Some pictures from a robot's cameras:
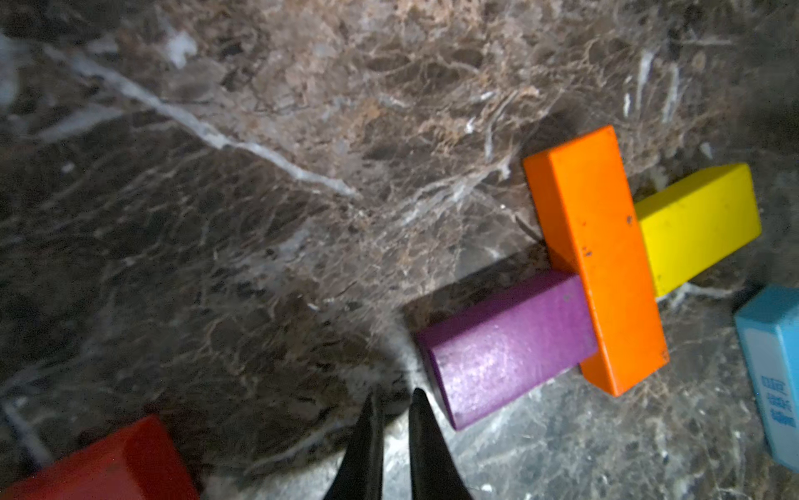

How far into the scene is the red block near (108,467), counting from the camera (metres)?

0.067

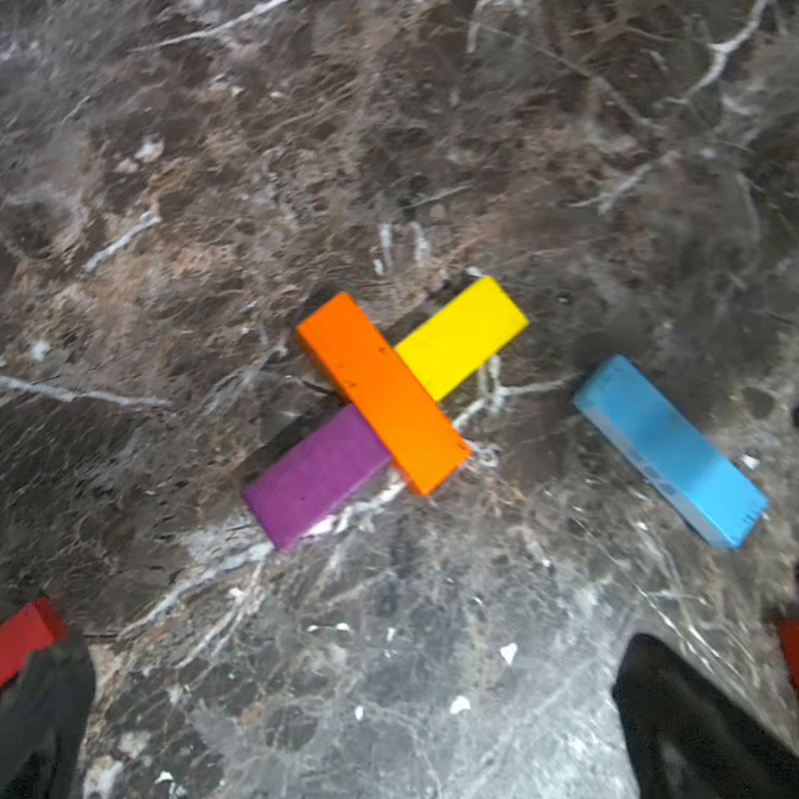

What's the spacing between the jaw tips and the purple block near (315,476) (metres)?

0.128

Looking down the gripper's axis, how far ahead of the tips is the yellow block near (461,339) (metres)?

0.162

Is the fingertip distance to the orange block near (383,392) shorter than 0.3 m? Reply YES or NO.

YES

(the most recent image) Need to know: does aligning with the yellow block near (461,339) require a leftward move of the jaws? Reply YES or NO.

NO

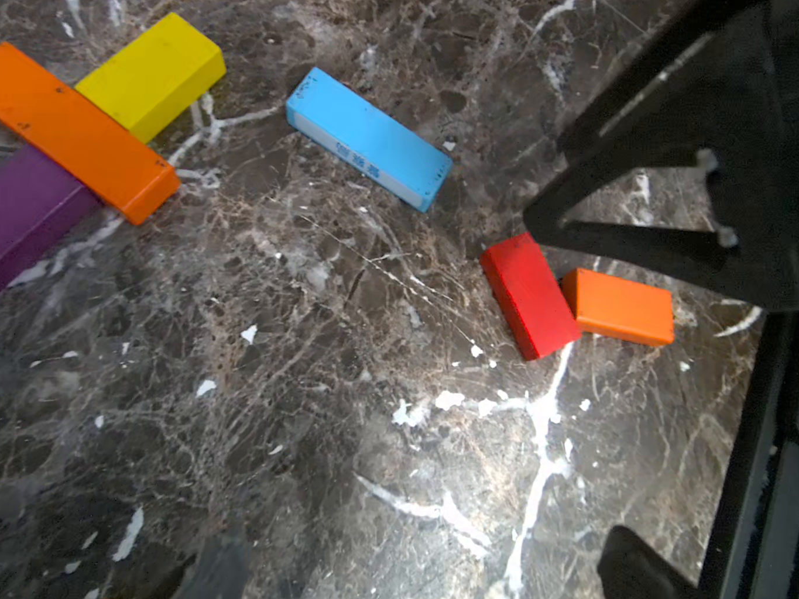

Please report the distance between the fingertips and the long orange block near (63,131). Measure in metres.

0.213

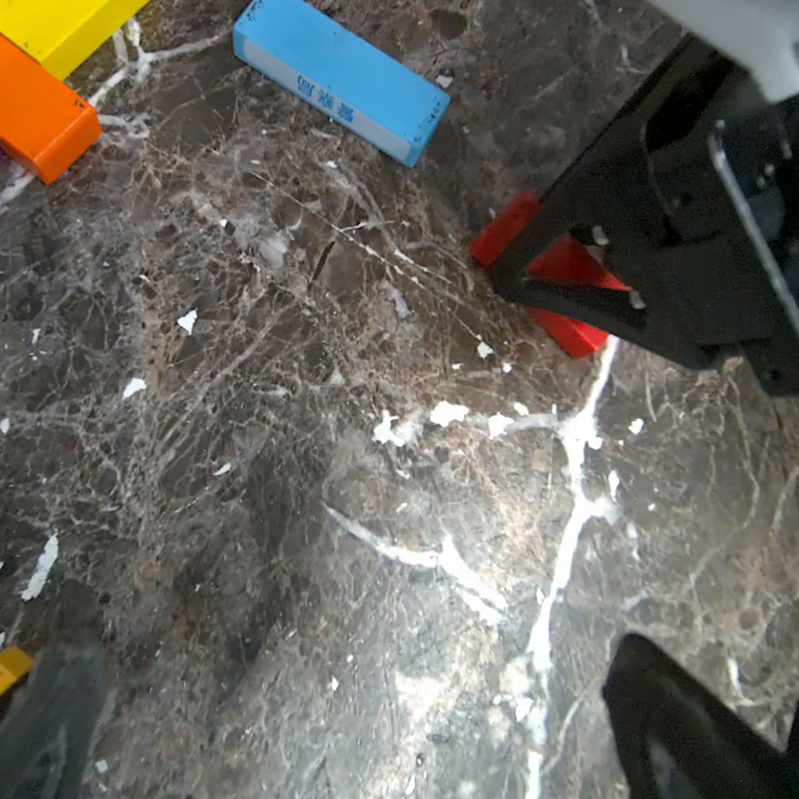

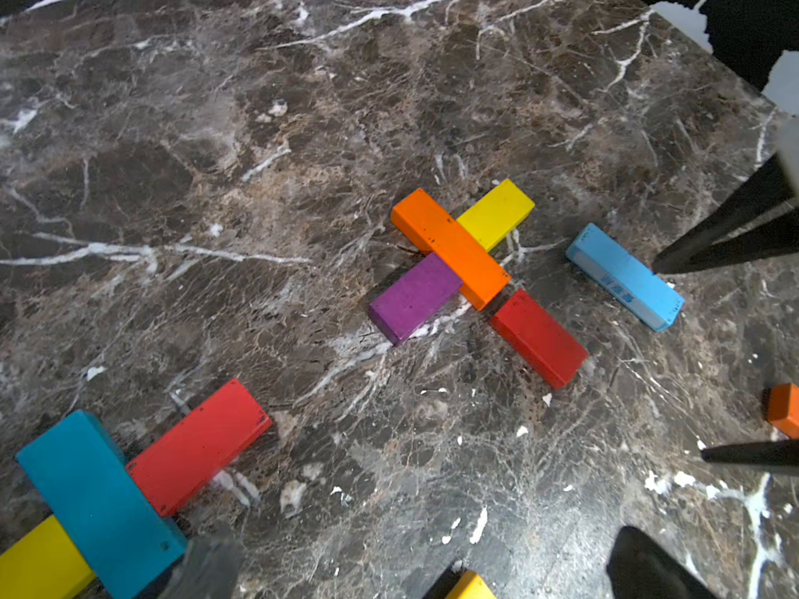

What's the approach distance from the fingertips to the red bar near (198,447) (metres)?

0.084

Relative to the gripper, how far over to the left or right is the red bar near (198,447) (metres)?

left: 0.106

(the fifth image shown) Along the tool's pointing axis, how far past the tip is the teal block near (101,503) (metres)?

0.061

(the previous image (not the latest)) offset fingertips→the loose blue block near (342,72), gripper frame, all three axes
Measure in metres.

left: 0.000, up: 0.085, forward: 0.174

